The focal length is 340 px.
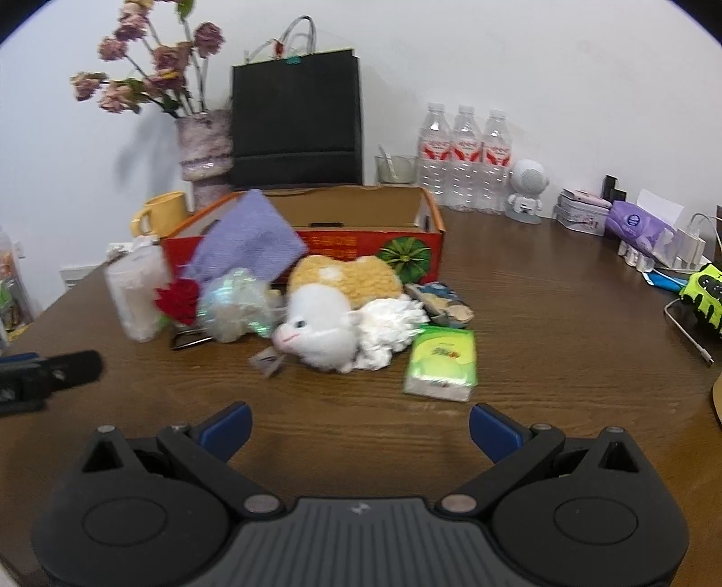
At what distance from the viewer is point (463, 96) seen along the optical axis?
0.562 metres

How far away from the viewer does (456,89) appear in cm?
55.4

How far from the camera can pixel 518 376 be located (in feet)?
0.859

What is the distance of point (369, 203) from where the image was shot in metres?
0.538

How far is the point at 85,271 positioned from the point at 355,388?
1.260 meters

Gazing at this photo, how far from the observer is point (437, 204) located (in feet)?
2.206

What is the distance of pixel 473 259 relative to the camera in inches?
17.88

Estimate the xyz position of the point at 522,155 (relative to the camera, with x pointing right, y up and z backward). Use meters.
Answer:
(0.354, 0.374, -0.612)

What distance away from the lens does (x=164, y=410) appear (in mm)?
231

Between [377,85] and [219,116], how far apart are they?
334 mm

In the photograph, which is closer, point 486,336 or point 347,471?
point 347,471

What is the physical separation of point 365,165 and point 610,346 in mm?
602

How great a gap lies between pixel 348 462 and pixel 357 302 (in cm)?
14.4

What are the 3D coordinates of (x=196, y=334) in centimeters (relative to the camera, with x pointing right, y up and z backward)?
(-16.6, -0.9, -31.0)

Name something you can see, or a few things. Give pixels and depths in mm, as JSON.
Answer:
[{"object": "leaning purple cloth", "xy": [250, 239], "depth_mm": 330}, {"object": "box", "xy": [432, 212], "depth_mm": 401}]

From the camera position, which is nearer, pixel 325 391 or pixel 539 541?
pixel 539 541

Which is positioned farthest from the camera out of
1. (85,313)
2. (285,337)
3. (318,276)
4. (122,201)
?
(122,201)

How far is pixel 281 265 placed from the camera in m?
0.338
